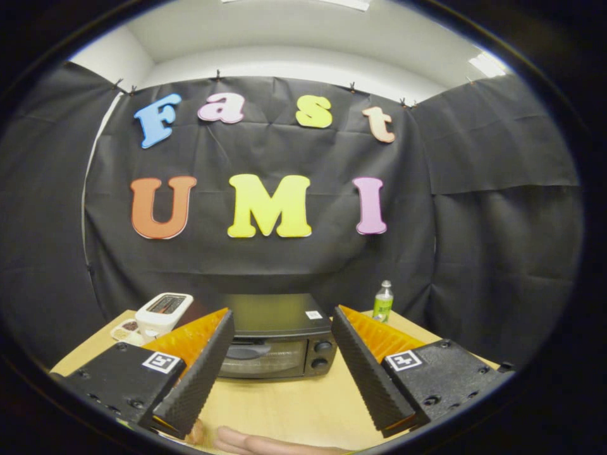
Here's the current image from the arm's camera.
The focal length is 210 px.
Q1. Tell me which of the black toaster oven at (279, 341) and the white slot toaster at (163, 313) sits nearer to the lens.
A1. black toaster oven

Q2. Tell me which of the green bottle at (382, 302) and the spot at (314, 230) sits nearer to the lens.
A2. green bottle at (382, 302)

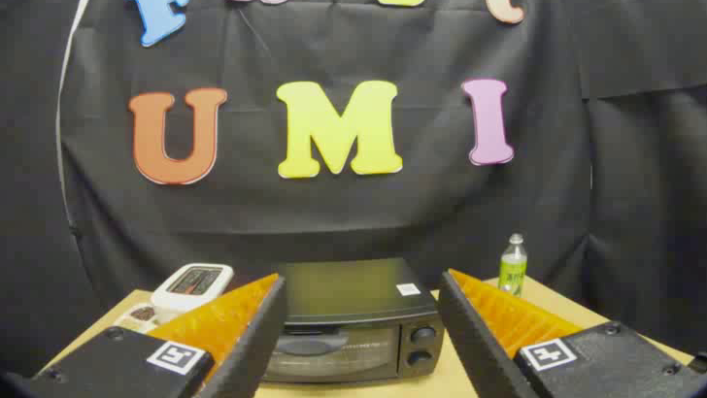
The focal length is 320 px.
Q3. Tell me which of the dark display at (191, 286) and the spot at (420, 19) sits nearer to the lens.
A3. dark display at (191, 286)

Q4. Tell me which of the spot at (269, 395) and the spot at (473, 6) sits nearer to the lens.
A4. spot at (269, 395)

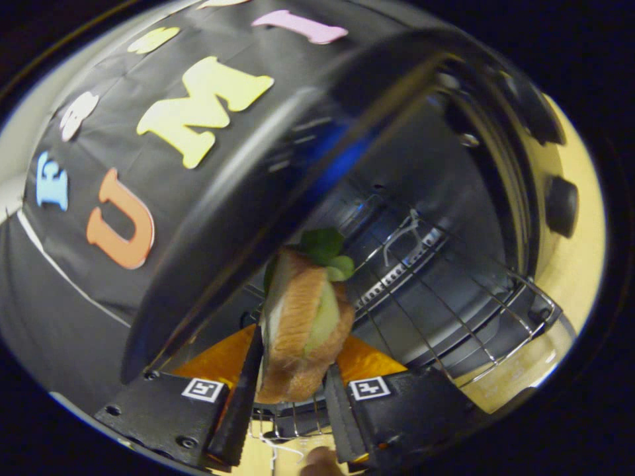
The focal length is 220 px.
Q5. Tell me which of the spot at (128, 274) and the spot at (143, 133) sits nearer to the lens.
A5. spot at (143, 133)

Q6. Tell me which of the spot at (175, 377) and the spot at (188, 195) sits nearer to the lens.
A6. spot at (175, 377)

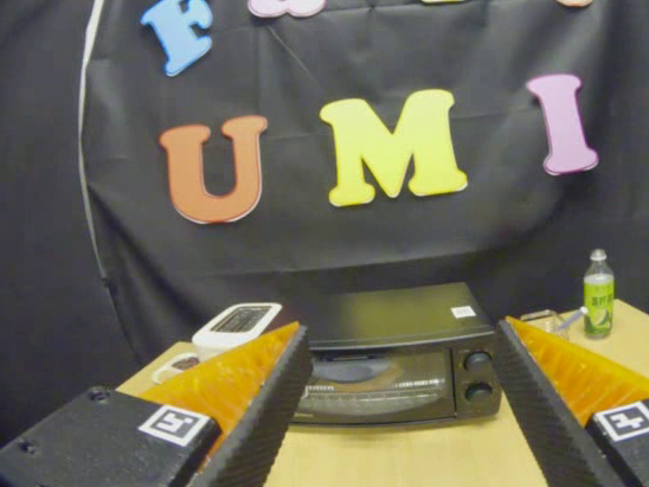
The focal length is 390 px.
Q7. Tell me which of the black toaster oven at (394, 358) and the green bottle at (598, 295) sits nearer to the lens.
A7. black toaster oven

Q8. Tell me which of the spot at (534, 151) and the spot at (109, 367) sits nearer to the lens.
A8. spot at (534, 151)

